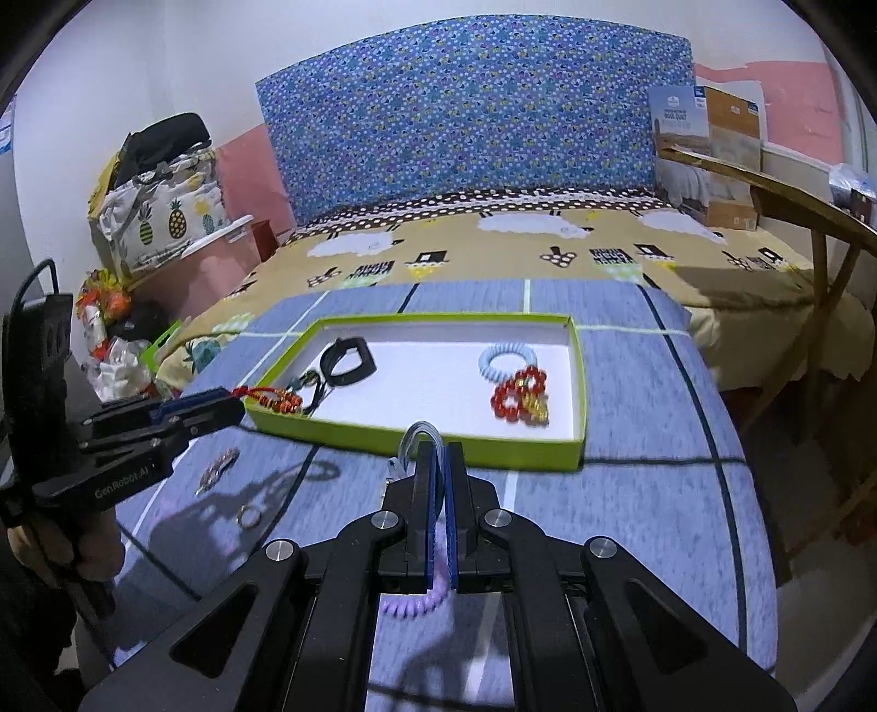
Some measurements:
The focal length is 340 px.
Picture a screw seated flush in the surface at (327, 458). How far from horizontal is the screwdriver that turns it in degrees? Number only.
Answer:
90
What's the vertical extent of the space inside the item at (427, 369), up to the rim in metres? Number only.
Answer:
0.03
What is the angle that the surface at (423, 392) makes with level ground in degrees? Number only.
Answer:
1
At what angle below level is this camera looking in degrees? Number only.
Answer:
35
